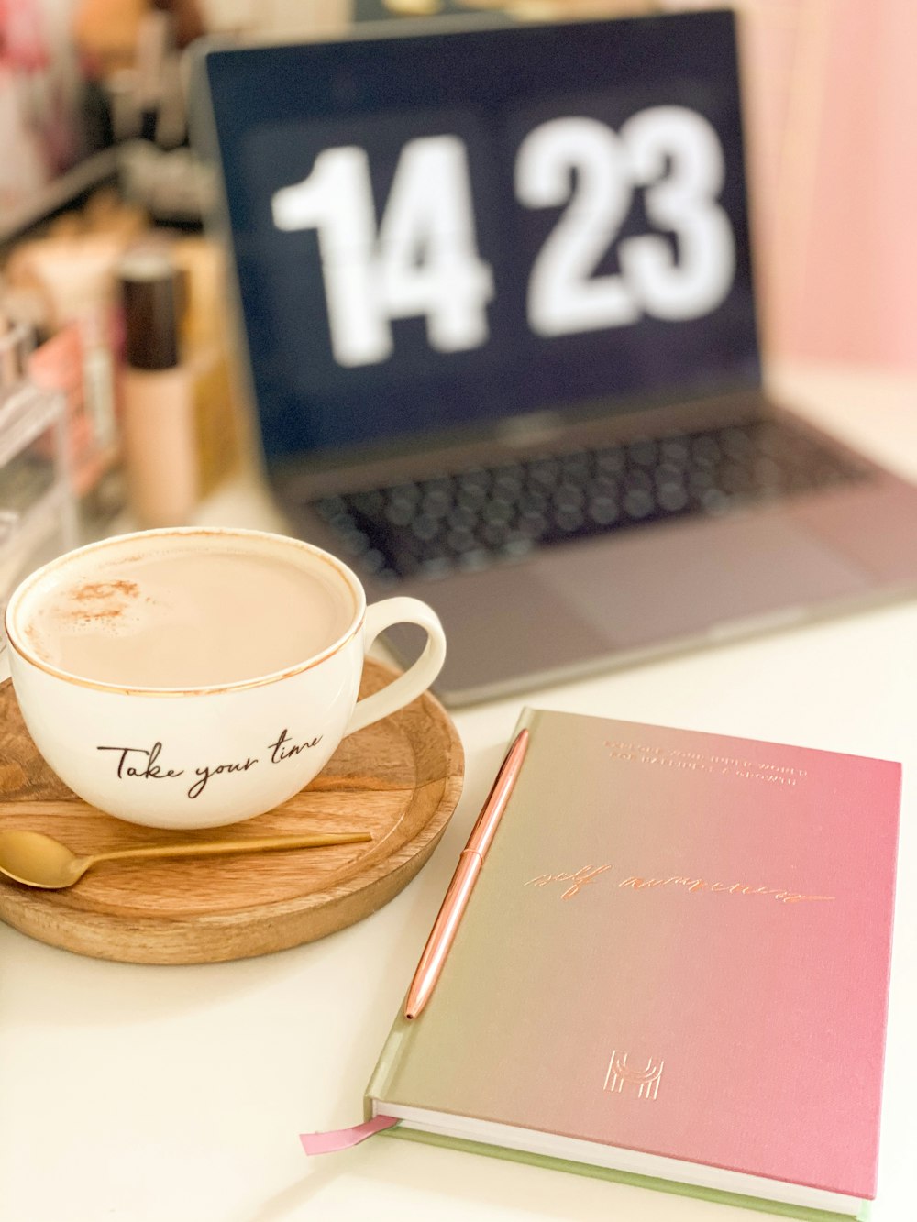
**Range to the notebook cover at (675, 956), in centimeters? Tell me briefly.**
It's 62.1 cm away.

**Can you measure pixel (911, 52) to the notebook cover at (675, 956), in centimeters? Tell me briefly.**
It's about 60.2 cm.

**Looking at this photo, what's the depth of the cosmetic bottle at (156, 395), in centimeters? Tell me briefly.**
It's roughly 86.1 cm from the lens.

**Camera distance of the laptop screen at (486, 223), in centimeters? Tell me briefly.**
Looks like 94.6 cm.

**What's the depth to pixel (235, 467), in centimeters? Tell me briefly.**
Somewhere near 94.1 cm.

**Camera-to-pixel (911, 52) range, in centimeters? Tell me briefly.**
Depth: 103.6 cm.

